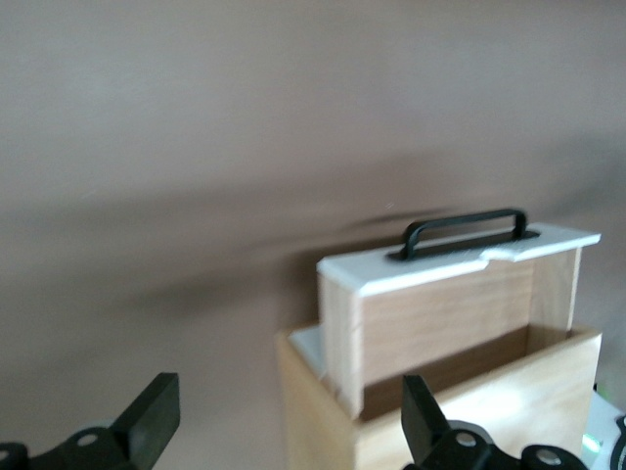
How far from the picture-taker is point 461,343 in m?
0.481

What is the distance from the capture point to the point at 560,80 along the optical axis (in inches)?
24.09

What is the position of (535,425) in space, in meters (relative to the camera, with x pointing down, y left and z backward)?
(0.214, -0.252, -0.432)

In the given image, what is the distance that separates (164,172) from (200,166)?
3.6 cm

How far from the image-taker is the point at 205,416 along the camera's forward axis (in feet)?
1.577

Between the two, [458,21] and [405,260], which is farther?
[458,21]

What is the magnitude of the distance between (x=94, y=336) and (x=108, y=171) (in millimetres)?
174

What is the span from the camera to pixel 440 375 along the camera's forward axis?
47.3 cm

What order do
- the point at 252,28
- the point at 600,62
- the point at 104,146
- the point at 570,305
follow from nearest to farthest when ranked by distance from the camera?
the point at 104,146
the point at 252,28
the point at 570,305
the point at 600,62

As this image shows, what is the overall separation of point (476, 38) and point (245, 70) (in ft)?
1.086

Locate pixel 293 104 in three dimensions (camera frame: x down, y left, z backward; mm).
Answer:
(-156, 26, -437)

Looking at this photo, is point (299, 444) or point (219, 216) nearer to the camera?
point (219, 216)

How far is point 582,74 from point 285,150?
545 millimetres

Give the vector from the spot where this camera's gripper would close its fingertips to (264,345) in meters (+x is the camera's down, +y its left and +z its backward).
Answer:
(0.076, 0.057, -0.332)

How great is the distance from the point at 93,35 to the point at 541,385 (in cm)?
57.3

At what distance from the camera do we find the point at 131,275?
402mm

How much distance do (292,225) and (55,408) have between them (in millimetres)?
323

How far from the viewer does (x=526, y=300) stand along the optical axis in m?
0.518

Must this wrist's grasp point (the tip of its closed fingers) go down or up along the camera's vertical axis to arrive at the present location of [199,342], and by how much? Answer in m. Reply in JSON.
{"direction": "down", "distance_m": 0.061}

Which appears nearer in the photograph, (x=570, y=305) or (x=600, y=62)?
(x=570, y=305)

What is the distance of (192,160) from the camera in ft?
1.316

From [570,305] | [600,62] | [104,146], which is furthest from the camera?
[600,62]

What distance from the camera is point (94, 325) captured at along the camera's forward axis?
396 millimetres

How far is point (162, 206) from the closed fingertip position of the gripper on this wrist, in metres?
0.295

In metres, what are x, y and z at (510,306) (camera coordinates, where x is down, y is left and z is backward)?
(0.091, -0.261, -0.506)

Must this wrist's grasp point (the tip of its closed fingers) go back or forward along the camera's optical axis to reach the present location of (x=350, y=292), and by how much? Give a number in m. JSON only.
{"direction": "forward", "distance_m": 0.186}

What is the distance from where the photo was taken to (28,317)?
36.6cm
